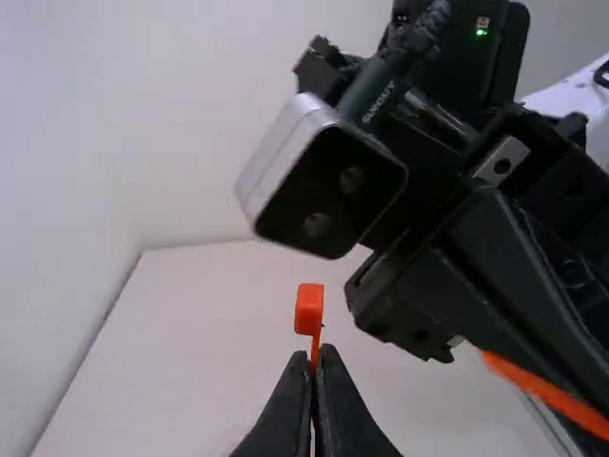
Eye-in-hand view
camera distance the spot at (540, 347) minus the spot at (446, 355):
-2.8 in.
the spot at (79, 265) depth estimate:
26.5 in.
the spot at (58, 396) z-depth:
22.6 in.
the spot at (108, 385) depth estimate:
22.8 in.
